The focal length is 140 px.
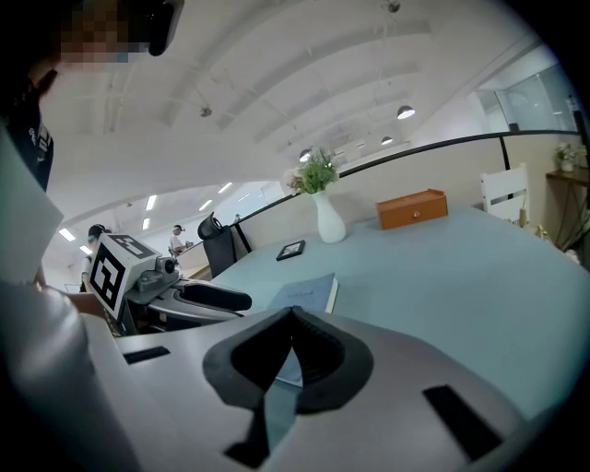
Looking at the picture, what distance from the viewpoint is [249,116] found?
2.758 metres

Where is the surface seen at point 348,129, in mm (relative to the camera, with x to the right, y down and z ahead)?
(2034, -4090, 4189)

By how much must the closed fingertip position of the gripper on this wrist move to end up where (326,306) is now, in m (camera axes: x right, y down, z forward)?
(0.060, 0.056, 0.104)

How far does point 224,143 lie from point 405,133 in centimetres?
586.3

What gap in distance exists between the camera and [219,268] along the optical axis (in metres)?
1.014

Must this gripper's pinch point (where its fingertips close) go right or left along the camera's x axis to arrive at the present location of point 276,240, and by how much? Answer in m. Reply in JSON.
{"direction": "left", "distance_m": 0.113}

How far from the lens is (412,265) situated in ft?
0.766

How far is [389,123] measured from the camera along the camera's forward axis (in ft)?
11.645

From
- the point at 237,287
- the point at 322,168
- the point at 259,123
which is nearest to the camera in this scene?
the point at 322,168

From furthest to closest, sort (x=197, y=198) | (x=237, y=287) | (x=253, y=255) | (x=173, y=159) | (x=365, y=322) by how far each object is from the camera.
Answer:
(x=197, y=198) > (x=173, y=159) > (x=253, y=255) > (x=237, y=287) > (x=365, y=322)

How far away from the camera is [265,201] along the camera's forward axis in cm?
568.0

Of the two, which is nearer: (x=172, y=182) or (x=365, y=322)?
(x=365, y=322)

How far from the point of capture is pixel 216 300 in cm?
17.2

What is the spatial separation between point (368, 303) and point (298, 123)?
4.872 meters

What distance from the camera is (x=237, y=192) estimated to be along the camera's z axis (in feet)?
17.215

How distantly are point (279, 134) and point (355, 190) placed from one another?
4.352 metres

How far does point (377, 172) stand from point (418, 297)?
59.0 centimetres

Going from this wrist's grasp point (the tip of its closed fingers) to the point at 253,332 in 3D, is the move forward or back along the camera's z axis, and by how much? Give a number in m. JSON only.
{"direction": "back", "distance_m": 0.045}

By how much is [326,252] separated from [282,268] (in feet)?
0.547

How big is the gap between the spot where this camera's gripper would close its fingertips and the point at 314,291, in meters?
0.173

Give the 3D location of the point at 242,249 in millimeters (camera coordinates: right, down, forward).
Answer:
(-404, 78, 1063)

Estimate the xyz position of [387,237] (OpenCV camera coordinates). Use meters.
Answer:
(0.293, -0.007, 0.389)

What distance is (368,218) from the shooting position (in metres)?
0.640

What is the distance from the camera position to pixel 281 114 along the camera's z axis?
3.033 metres

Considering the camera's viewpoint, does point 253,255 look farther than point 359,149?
No

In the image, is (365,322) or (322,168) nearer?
(365,322)

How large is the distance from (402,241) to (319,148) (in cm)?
37.6
